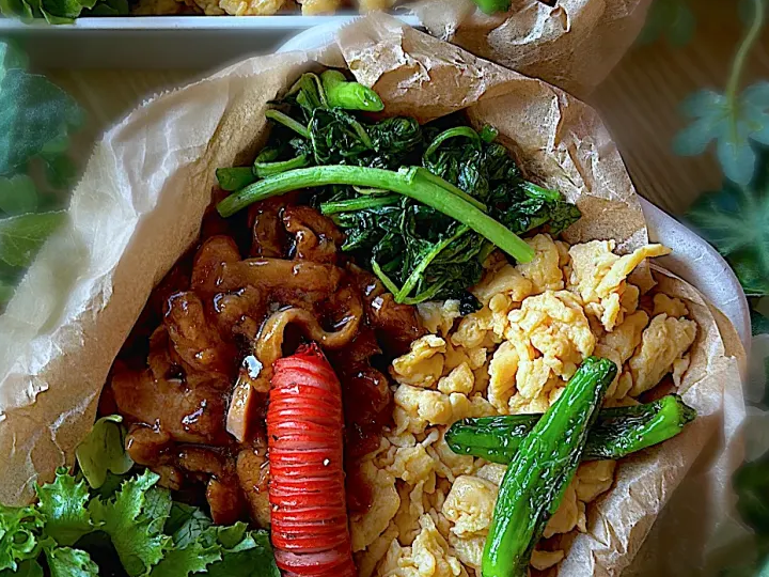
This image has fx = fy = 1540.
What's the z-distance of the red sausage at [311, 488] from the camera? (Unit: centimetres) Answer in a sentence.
In this image, the depth of the red sausage at [311, 488] is roughly 35.4 cm.
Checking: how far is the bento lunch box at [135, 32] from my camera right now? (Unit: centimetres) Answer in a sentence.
The bento lunch box at [135, 32] is at a depth of 40.6 cm.
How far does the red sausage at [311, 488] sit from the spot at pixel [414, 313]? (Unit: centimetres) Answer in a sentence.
Taking depth into account, the spot at pixel [414, 313] and the red sausage at [311, 488] are 5.4 cm apart.
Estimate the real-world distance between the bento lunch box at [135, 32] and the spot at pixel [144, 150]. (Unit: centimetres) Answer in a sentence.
Between the bento lunch box at [135, 32] and the spot at pixel [144, 150], the distance is 5.6 cm.
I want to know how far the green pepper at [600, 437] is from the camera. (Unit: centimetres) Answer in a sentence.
The camera is separated from the green pepper at [600, 437] by 37.0 cm.
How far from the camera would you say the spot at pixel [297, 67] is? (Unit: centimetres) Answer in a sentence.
In this image, the depth of the spot at pixel [297, 67] is roughly 37.7 cm.
